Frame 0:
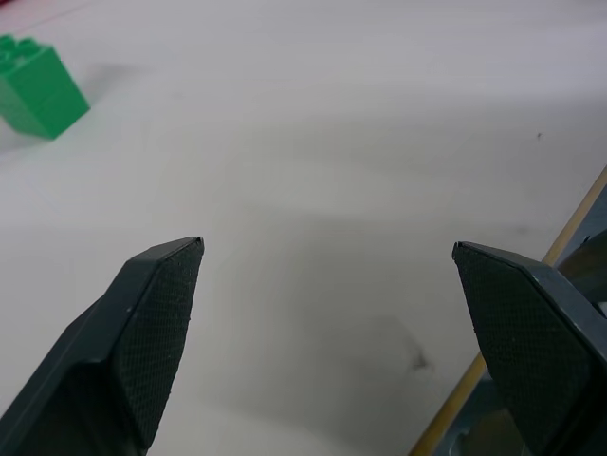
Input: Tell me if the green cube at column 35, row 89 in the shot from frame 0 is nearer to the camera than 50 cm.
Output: Yep
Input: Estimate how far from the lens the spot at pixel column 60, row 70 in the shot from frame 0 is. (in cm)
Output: 22.2 cm
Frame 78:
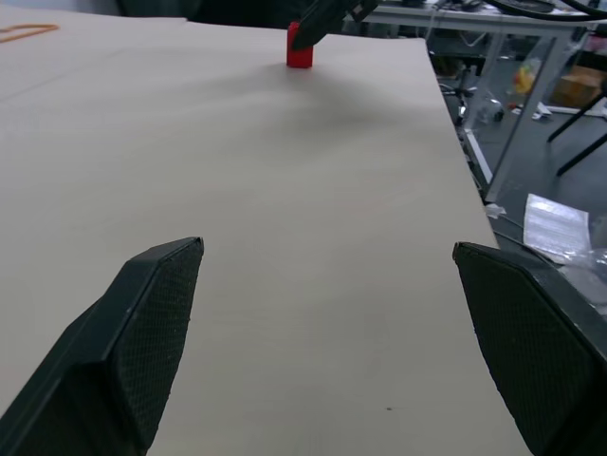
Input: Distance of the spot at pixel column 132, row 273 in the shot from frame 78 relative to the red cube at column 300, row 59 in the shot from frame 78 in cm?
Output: 41.8 cm
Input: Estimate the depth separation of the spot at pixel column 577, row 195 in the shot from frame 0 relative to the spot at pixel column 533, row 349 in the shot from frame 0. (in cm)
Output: 7.9 cm
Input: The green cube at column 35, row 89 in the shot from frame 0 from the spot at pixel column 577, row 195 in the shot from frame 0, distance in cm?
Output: 27.9 cm
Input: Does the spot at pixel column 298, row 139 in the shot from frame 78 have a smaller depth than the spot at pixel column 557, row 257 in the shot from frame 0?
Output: Nope
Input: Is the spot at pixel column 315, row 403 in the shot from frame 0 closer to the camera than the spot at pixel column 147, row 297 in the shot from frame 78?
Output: Nope
